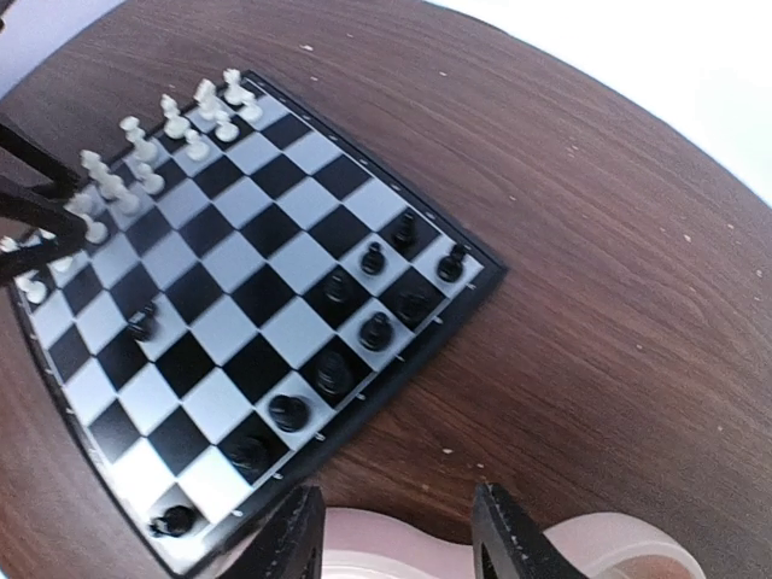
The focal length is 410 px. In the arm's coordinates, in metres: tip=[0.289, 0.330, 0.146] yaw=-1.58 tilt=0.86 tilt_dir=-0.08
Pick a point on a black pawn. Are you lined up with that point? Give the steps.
Black pawn: at (376, 332)
Spot straight below the gripper: (378, 486)
Gap right in the image ≈ -0.002 m
Gap up in the image ≈ 0.084 m
Image right, in the arm's axes = (cos(yaw), sin(yaw)) = (cos(-1.58), sin(-1.58)) = (-0.009, -1.000)
Image up, in the arm's axes = (-sin(yaw), cos(yaw)) = (1.000, -0.009)
Move = gap right × image right + gap up × image up = -0.002 × (-0.009, -1.000) + 0.084 × (1.000, -0.009) = (0.084, 0.001) m
New position = tip + move = (0.289, 0.330) + (0.084, 0.001) = (0.373, 0.331) m
Distance to move = √(0.084² + 0.001²) = 0.084 m
Lined up (within 0.02 m)? 0.084 ≥ 0.02, so no
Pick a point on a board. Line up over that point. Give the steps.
Board: at (234, 252)
Spot straight below the gripper: (378, 486)
Gap right in the image ≈ -0.092 m
Gap up in the image ≈ 0.135 m
Image right, in the arm's axes = (cos(yaw), sin(yaw)) = (cos(-1.58), sin(-1.58)) = (-0.009, -1.000)
Image up, in the arm's axes = (-sin(yaw), cos(yaw)) = (1.000, -0.009)
Move = gap right × image right + gap up × image up = -0.092 × (-0.009, -1.000) + 0.135 × (1.000, -0.009) = (0.136, 0.091) m
New position = tip + move = (0.289, 0.330) + (0.136, 0.091) = (0.425, 0.421) m
Distance to move = √(0.136² + 0.091²) = 0.164 m
Lined up to begin with (within 0.02 m)? 0.164 ≥ 0.02, so no
